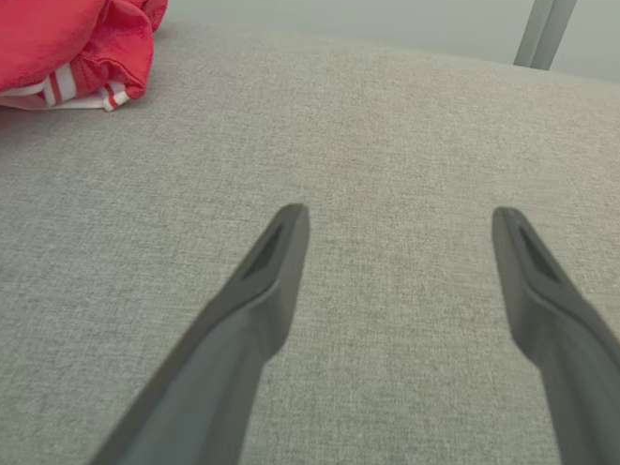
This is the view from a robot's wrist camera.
| the surface at x=423, y=176 camera distance | 259 millimetres |
| the surface at x=334, y=249 camera distance | 220 millimetres |
| the surface at x=492, y=148 camera distance | 285 millimetres |
| the surface at x=22, y=172 camera distance | 251 millimetres |
